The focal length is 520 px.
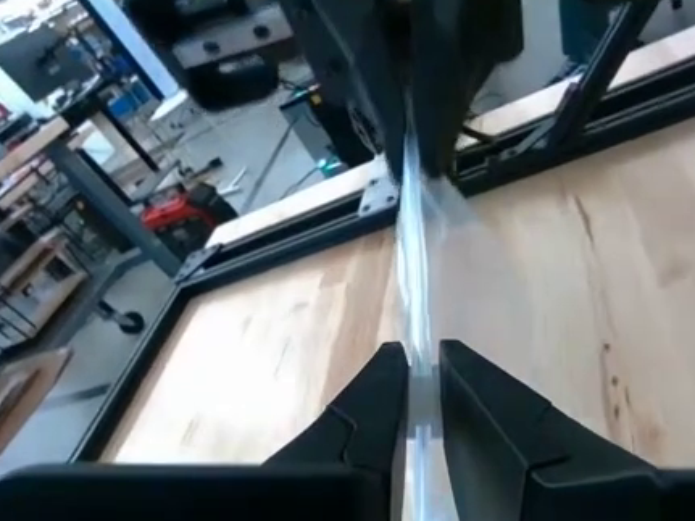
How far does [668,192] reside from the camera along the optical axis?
0.40 meters

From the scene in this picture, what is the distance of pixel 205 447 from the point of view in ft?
1.54

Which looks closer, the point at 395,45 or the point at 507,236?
the point at 395,45

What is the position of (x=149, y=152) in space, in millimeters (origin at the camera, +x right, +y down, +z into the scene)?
(-1731, -943, 4689)

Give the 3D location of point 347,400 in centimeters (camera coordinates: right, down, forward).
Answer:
(0.0, 2.1, 7.6)

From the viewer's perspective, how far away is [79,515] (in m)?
0.04

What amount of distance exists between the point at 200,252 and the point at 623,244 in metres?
0.59

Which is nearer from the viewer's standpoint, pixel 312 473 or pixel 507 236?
pixel 312 473

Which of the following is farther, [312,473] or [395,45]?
[395,45]

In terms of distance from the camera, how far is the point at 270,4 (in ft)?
0.60

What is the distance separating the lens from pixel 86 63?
446.6cm

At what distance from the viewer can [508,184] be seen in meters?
0.52

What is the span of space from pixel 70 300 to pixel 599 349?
2652mm

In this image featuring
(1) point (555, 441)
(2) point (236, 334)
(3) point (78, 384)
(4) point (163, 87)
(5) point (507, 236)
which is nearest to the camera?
(1) point (555, 441)

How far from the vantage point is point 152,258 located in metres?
2.52

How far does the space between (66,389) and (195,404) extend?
267.3cm

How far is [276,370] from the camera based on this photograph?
0.50m

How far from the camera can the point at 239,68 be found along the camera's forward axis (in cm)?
20.0

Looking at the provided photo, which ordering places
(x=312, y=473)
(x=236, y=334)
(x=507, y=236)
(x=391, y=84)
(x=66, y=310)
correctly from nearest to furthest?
(x=312, y=473) < (x=391, y=84) < (x=507, y=236) < (x=236, y=334) < (x=66, y=310)

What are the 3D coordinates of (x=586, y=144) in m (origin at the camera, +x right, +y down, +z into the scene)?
(0.225, -0.109, 0.481)

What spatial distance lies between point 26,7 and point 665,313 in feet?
17.31

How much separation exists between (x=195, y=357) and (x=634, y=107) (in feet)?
1.72

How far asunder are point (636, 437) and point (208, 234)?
9.085 ft
